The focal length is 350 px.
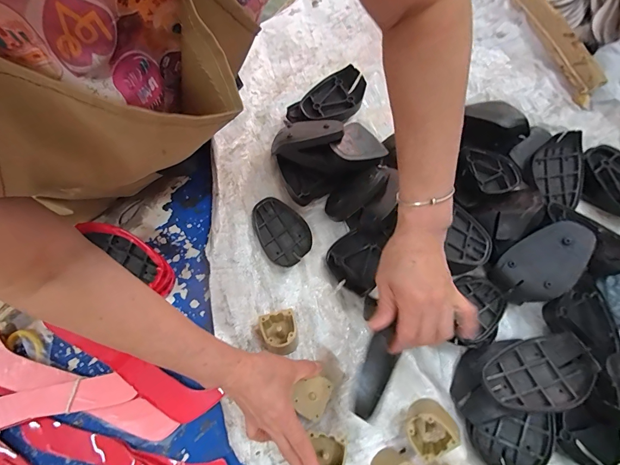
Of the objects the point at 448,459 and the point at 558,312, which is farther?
the point at 558,312

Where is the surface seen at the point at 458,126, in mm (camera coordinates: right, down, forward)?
(137, -99, 339)

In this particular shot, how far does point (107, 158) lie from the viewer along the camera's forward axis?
0.250m

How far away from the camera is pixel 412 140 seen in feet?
1.111

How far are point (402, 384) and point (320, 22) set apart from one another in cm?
68.1

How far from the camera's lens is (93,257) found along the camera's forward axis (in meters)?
0.316

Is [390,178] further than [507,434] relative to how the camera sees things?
Yes

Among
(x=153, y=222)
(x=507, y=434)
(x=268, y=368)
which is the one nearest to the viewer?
(x=268, y=368)

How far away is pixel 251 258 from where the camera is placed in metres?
0.519

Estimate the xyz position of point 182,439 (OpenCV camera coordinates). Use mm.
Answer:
(-163, 263, 430)

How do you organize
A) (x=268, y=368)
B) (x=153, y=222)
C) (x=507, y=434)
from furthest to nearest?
(x=153, y=222) > (x=507, y=434) > (x=268, y=368)

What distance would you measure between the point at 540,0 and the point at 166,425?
0.918 meters

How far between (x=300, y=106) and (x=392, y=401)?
46.9 cm

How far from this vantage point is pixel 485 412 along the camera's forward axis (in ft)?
1.390

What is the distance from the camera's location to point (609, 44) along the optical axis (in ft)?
2.056

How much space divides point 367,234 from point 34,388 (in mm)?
492

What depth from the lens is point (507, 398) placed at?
0.411 metres

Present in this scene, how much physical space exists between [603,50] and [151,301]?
0.809m

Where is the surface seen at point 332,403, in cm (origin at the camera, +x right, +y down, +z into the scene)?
(2.7, 21.9, 44.9)

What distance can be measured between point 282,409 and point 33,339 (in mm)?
369

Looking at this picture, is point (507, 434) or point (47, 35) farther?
point (507, 434)

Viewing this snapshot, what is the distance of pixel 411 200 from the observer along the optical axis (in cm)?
36.1

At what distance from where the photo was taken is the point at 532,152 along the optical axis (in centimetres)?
57.8
